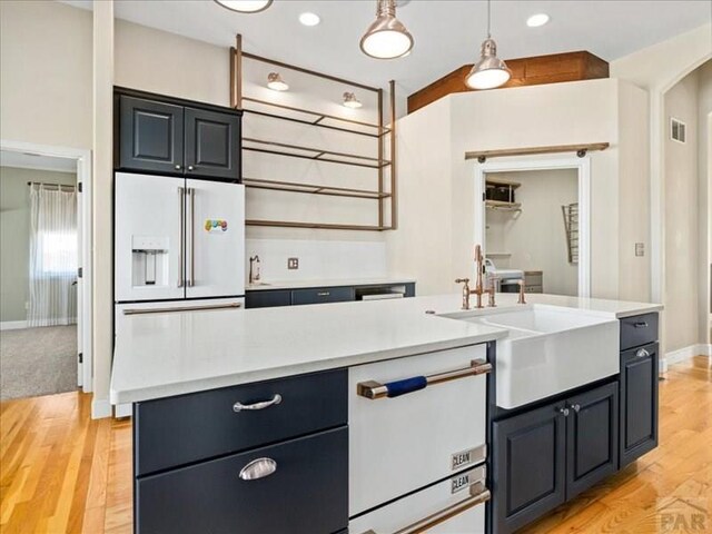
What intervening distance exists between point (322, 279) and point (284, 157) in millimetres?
1334

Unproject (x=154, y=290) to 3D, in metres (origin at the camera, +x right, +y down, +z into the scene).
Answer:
(-1.49, 0.18, 3.03)

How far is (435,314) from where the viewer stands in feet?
6.28

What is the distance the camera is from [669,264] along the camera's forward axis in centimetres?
431

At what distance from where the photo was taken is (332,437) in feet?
3.74

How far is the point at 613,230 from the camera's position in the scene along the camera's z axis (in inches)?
151

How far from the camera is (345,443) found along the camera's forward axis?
117 cm

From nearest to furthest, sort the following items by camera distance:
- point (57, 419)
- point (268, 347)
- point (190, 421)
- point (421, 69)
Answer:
point (190, 421), point (268, 347), point (57, 419), point (421, 69)

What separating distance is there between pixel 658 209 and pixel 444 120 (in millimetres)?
2255

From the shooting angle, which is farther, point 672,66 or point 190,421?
point 672,66

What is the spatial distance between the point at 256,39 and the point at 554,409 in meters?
3.80

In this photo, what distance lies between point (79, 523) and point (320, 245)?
3.15 m

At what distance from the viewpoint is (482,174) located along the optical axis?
4129 millimetres

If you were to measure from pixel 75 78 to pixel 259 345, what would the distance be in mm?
3321

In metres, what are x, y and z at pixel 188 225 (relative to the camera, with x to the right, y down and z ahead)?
(-1.26, -0.31, 3.10)

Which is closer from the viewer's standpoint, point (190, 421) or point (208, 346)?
point (190, 421)

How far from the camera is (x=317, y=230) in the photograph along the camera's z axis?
4.51 metres

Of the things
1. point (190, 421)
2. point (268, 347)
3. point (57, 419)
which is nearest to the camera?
point (190, 421)

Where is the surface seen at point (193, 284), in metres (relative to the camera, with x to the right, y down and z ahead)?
(-1.24, 0.13, 3.14)

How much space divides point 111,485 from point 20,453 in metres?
0.80

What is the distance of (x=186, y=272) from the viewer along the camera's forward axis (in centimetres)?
311

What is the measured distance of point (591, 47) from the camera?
3.92m

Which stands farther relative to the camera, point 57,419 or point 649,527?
point 57,419
